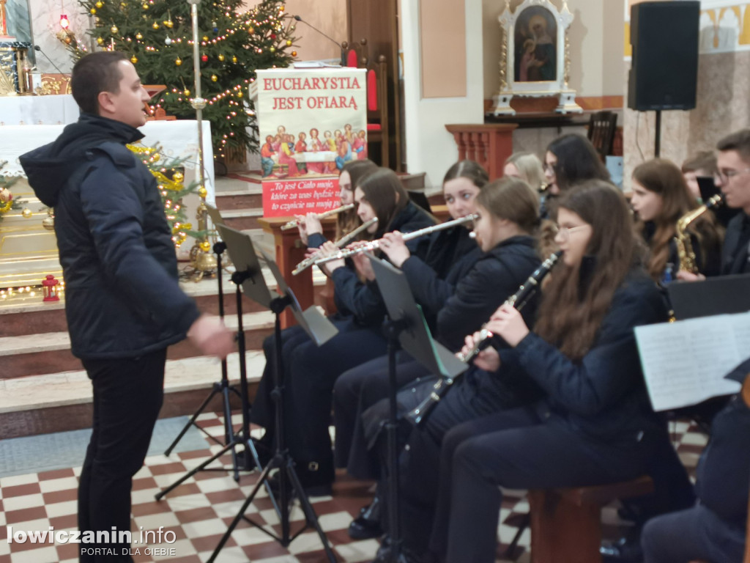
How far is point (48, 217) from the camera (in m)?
5.191
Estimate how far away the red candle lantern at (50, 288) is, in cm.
494.5
